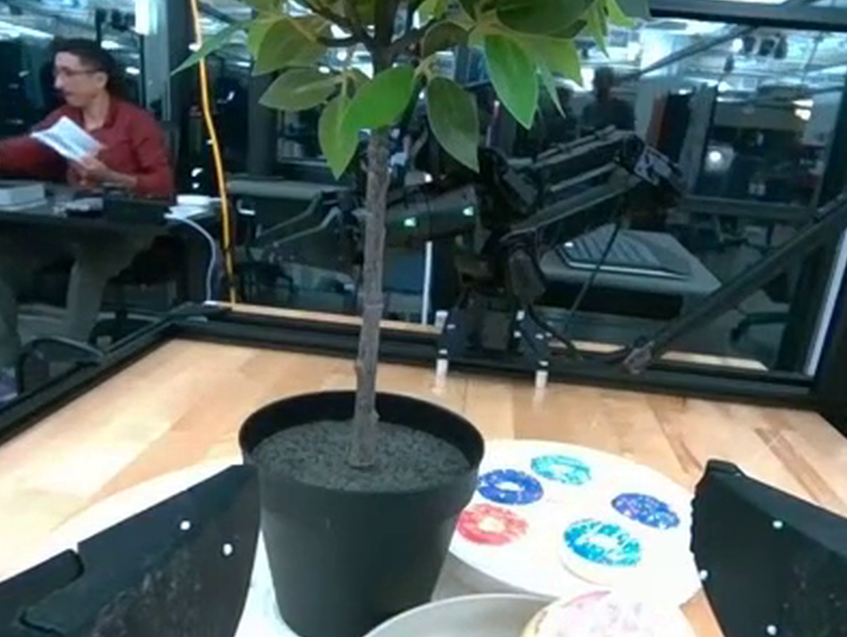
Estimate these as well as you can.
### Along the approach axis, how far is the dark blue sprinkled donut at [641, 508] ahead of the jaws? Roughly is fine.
It's 32 centimeters.

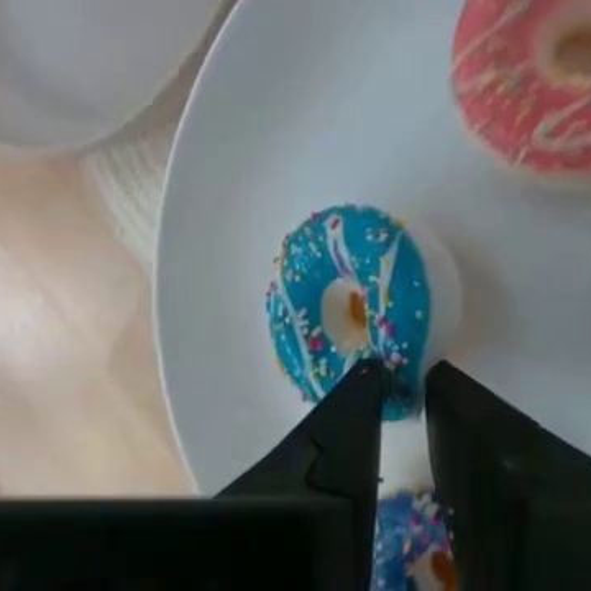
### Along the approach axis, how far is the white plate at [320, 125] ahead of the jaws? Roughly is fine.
It's 4 centimeters.

